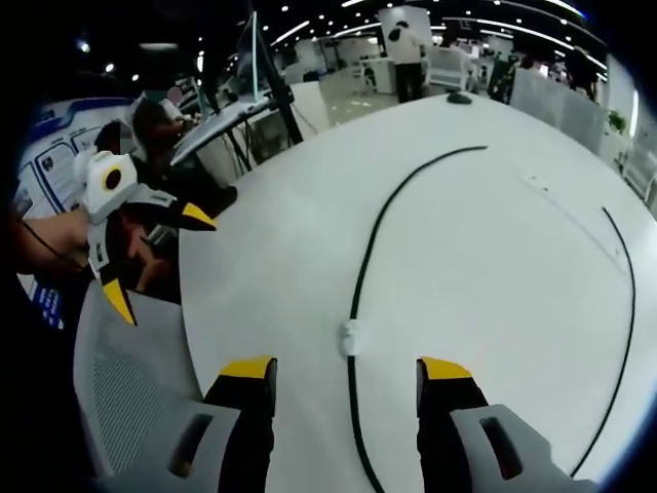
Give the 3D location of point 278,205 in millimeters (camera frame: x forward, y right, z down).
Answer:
(352, -101, -85)

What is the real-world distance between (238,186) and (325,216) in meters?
0.269

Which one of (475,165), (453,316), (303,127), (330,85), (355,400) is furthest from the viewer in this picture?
(330,85)

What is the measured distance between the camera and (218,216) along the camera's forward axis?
1.275 ft

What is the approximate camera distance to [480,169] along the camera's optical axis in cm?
30.3

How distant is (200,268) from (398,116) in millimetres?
603

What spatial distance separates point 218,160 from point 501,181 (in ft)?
5.325

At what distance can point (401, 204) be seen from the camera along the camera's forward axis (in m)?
0.288

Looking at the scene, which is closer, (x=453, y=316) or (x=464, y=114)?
(x=453, y=316)

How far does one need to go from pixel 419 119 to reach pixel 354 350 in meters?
0.570

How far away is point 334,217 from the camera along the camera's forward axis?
0.303 m

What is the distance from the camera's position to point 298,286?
0.816ft

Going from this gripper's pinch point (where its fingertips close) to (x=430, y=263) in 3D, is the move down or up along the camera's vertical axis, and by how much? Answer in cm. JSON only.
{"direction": "up", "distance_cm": 5.4}

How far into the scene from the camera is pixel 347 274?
0.242 m

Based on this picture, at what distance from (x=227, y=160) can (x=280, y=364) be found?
158.0cm

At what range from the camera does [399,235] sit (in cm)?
25.8

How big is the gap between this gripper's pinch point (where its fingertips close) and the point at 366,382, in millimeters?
71

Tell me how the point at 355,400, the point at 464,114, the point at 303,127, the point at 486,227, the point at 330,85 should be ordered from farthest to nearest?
the point at 330,85 > the point at 303,127 > the point at 464,114 > the point at 486,227 > the point at 355,400

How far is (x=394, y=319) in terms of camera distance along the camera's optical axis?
0.199m

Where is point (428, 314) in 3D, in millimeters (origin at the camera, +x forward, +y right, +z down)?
(193, 87, 57)

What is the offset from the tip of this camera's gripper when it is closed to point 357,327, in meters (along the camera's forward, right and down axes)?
(0.076, 0.015, 0.007)

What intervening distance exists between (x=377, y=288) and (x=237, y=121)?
0.448 meters

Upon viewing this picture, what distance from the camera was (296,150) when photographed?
48.1cm

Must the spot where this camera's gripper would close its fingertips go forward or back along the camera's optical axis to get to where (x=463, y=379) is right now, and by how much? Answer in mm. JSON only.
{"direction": "back", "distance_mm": 52}

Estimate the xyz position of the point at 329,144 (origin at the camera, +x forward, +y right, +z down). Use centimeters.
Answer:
(45.8, -2.2, -25.9)

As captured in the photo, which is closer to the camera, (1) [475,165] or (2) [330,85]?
(1) [475,165]

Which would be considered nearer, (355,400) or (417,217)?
(355,400)
